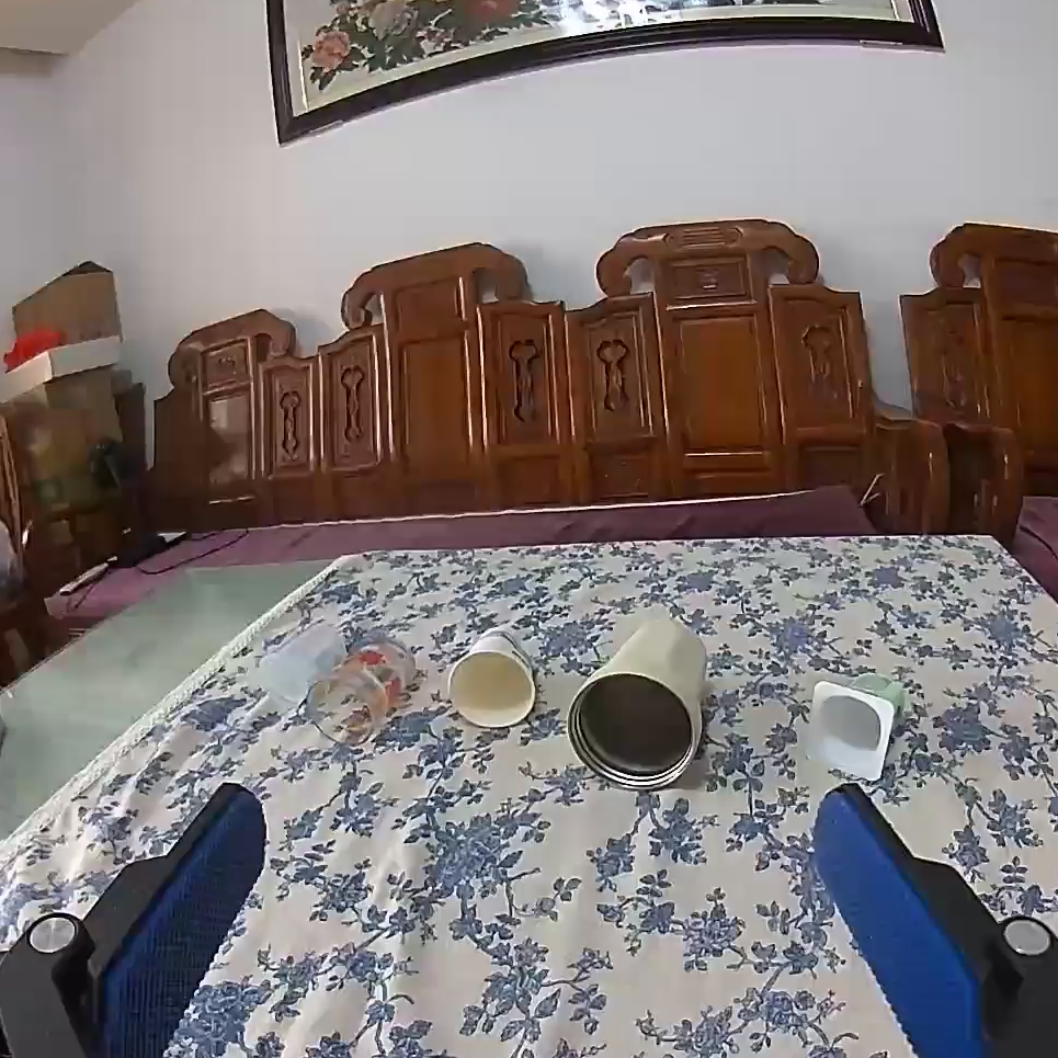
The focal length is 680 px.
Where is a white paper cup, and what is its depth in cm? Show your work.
Pixel: (490, 684)
Edge pixels: (454, 708), (529, 660)
Apparent span = √((529 - 454)² + (708 - 660)²) = 89 px
Physical span ≈ 7.6 cm
Distance = focal length × physical span / apparent span = 680 × 7.6 / 89 = 58.1 cm
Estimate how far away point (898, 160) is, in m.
1.17
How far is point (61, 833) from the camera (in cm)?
46.1
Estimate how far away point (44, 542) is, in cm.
156.9
